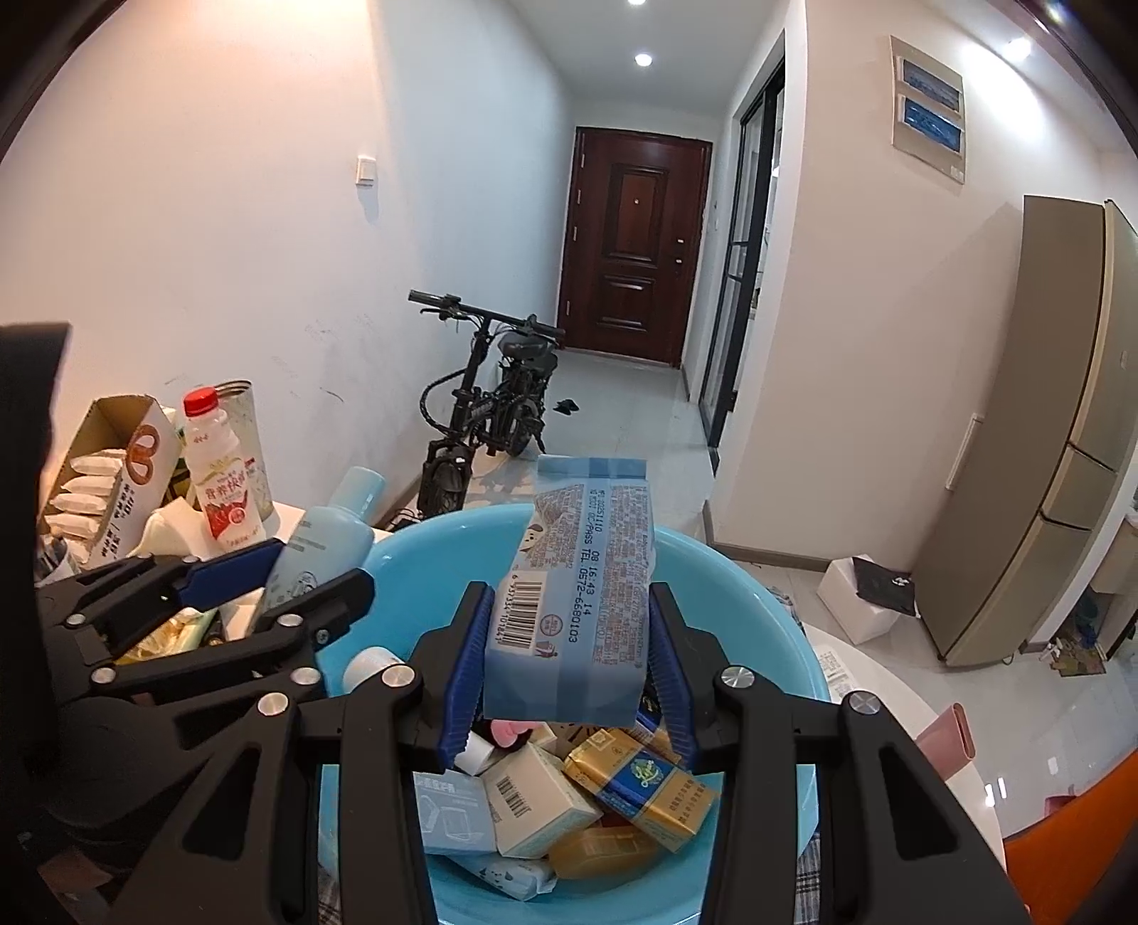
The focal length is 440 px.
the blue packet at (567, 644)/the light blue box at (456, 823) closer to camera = blue packet
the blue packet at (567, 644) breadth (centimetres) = 3.9
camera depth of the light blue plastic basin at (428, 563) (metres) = 0.290
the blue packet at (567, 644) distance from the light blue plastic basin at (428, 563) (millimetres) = 213
